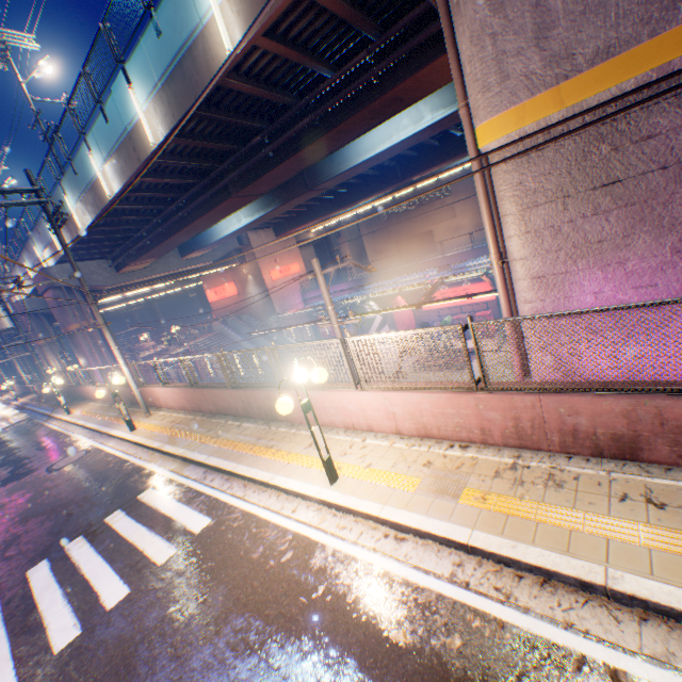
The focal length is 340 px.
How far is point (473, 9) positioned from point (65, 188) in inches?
830

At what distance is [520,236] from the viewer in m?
5.85

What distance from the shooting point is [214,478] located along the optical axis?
814cm

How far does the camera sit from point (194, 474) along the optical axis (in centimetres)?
867

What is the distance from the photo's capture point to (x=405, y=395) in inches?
257

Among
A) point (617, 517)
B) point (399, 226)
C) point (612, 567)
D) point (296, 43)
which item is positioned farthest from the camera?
point (399, 226)

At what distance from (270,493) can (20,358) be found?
201 feet

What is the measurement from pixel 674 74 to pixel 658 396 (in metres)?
3.42

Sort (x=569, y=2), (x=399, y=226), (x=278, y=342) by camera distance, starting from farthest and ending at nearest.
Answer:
1. (x=399, y=226)
2. (x=278, y=342)
3. (x=569, y=2)

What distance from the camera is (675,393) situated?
4.00 m

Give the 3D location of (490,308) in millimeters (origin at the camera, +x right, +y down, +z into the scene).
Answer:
(12218, -2652, 27828)

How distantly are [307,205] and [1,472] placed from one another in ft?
95.2

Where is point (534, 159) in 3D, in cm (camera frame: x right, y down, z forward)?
(303, -285, 534)

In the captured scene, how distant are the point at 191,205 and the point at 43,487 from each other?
13.3m

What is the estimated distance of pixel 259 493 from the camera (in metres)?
7.00

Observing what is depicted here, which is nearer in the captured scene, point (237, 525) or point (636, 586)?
point (636, 586)

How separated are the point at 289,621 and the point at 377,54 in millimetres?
13189

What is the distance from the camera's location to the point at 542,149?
5.23 m

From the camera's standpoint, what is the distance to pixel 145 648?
178 inches

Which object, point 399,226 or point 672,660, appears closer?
point 672,660

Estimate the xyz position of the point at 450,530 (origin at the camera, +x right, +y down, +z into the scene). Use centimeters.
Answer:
(145, 251, 453)

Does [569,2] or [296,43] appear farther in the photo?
[296,43]

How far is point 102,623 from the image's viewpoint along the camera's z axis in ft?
16.8
